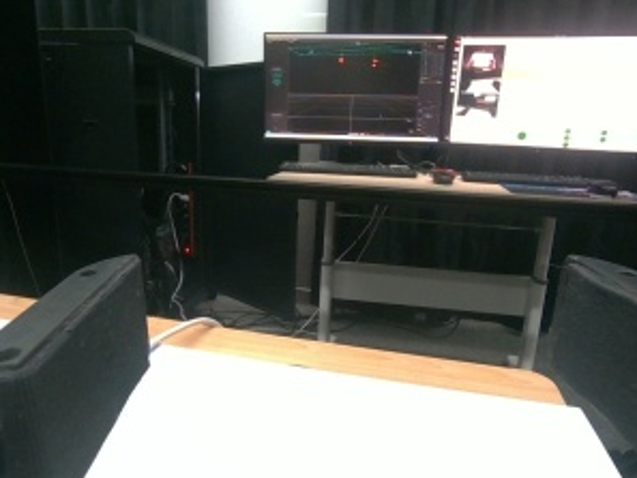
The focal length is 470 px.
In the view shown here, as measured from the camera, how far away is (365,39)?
1.62 metres

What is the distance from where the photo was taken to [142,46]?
61.61 inches

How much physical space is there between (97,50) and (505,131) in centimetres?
139.9

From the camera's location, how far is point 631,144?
153.6 cm

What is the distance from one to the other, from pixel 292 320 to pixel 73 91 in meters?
1.22

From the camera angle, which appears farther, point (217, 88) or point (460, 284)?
point (217, 88)

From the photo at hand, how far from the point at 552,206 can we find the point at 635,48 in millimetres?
773

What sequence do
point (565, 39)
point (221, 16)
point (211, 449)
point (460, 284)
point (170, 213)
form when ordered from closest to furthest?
point (211, 449), point (565, 39), point (460, 284), point (170, 213), point (221, 16)

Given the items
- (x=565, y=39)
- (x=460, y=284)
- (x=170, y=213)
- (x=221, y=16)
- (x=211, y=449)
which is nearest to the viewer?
(x=211, y=449)

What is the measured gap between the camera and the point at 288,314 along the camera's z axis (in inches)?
76.68

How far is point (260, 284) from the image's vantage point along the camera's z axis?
80.79 inches

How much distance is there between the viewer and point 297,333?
2.08 metres

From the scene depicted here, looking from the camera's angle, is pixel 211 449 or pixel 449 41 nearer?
pixel 211 449

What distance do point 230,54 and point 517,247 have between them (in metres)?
1.66

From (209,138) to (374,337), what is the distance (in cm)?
120.9

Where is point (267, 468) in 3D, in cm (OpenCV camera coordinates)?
(-3.3, 14.8, 29.7)

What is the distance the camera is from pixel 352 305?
227.4 centimetres

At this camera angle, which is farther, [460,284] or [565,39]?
[460,284]

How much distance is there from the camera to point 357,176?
4.871 ft

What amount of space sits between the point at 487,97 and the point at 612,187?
1.709ft

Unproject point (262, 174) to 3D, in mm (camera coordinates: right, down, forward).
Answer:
(-253, -289, 2098)

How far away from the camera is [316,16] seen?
224.6cm

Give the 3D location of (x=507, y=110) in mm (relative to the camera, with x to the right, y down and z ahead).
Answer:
(636, -435, 1611)
